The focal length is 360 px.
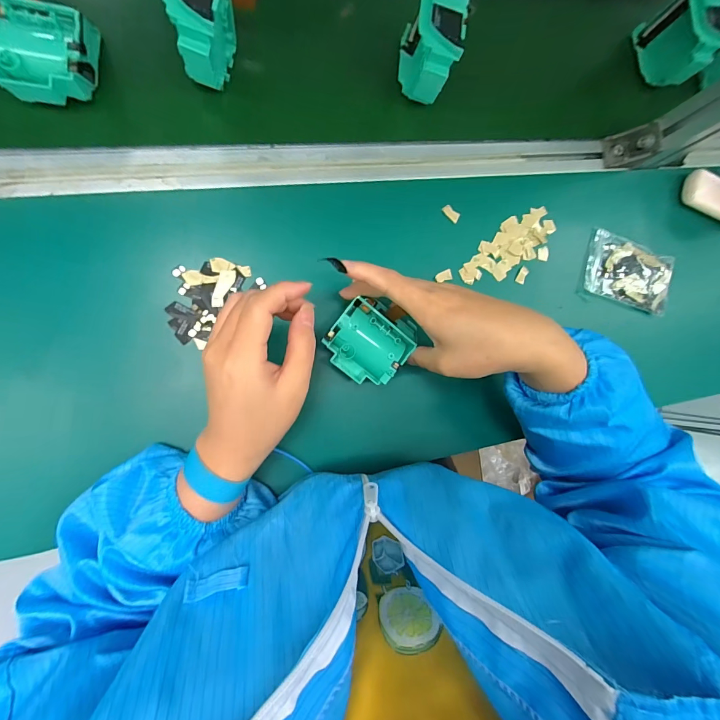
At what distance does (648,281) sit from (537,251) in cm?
13.9

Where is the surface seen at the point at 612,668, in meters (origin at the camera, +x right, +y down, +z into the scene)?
(0.133, 0.162, 0.188)

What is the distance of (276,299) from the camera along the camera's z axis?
0.237 metres

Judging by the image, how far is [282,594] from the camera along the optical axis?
8.80 inches

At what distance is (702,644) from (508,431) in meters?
0.225

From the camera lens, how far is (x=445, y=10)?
1.028ft

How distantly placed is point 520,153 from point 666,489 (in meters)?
0.361

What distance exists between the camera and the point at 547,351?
0.267 metres

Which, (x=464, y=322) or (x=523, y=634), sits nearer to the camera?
(x=523, y=634)

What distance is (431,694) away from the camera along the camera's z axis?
7.54 inches

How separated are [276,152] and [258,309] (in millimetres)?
209

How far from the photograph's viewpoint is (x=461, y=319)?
0.274 metres

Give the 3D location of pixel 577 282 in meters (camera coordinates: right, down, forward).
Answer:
(0.255, -0.091, 0.420)

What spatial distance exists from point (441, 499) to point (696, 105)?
18.54 inches

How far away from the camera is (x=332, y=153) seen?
0.360 metres

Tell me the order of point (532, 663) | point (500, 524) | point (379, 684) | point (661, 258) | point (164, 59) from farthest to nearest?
point (661, 258), point (164, 59), point (500, 524), point (379, 684), point (532, 663)

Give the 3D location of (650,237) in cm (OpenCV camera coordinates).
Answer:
(36.6, -15.5, 45.1)

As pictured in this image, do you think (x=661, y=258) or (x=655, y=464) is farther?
(x=661, y=258)

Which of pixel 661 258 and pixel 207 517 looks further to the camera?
pixel 661 258

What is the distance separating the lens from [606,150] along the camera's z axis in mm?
425

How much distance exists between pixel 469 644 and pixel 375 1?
569mm

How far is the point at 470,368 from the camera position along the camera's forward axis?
0.908 ft

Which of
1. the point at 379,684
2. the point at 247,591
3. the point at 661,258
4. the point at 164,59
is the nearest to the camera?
the point at 379,684
